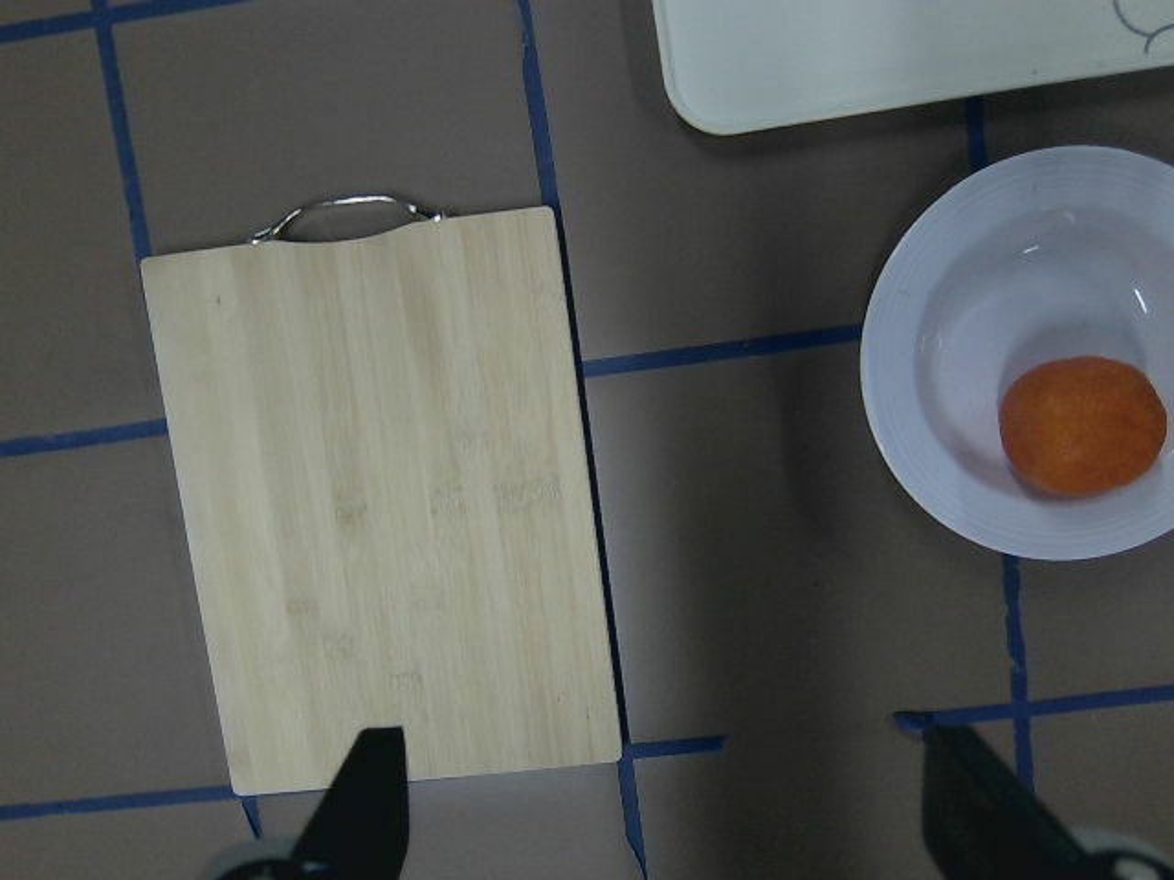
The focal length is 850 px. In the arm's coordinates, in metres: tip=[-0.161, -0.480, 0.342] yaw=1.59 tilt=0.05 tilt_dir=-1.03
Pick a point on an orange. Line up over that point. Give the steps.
Orange: pixel (1083, 420)
Where the gripper would land: (639, 462)
Gap right in the image ≈ 0.225 m
Gap up in the image ≈ 0.030 m
Image right, in the arm's axes = (cos(yaw), sin(yaw)) = (cos(1.59), sin(1.59)) = (-0.019, 1.000)
Image up, in the arm's axes = (-sin(yaw), cos(yaw)) = (-1.000, -0.019)
Move = gap right × image right + gap up × image up = 0.225 × (-0.019, 1.000) + 0.030 × (-1.000, -0.019) = (-0.034, 0.224) m
Goal = tip + move = (-0.161, -0.480) + (-0.034, 0.224) = (-0.195, -0.256) m
Length of the move = √((-0.034)² + 0.224²) = 0.227 m
Lined up before the move (within 0.02 m)? 0.227 ≥ 0.02, so no
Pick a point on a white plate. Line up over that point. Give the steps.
White plate: pixel (1041, 261)
Where the gripper would land: (639, 462)
Gap right in the image ≈ 0.224 m
Gap up in the image ≈ 0.114 m
Image right, in the arm's axes = (cos(yaw), sin(yaw)) = (cos(1.59), sin(1.59)) = (-0.019, 1.000)
Image up, in the arm's axes = (-sin(yaw), cos(yaw)) = (-1.000, -0.019)
Move = gap right × image right + gap up × image up = 0.224 × (-0.019, 1.000) + 0.114 × (-1.000, -0.019) = (-0.118, 0.222) m
Goal = tip + move = (-0.161, -0.480) + (-0.118, 0.222) = (-0.279, -0.258) m
Length of the move = √((-0.118)² + 0.222²) = 0.251 m
Lined up before the move (within 0.02 m)? 0.251 ≥ 0.02, so no
